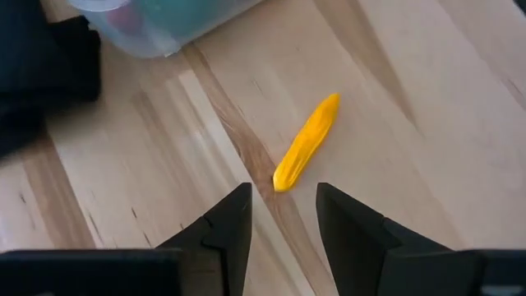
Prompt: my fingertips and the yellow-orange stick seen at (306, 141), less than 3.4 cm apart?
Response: no

